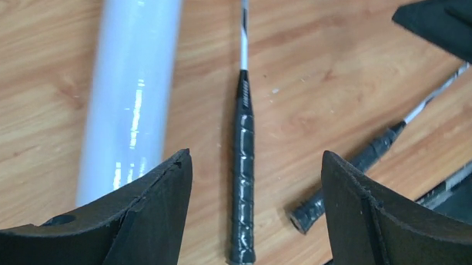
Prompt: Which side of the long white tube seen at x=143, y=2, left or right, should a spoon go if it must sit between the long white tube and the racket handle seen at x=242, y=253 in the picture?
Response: Right

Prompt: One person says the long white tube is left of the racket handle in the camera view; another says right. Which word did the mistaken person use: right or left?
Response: Right

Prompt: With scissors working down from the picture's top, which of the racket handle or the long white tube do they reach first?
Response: The long white tube

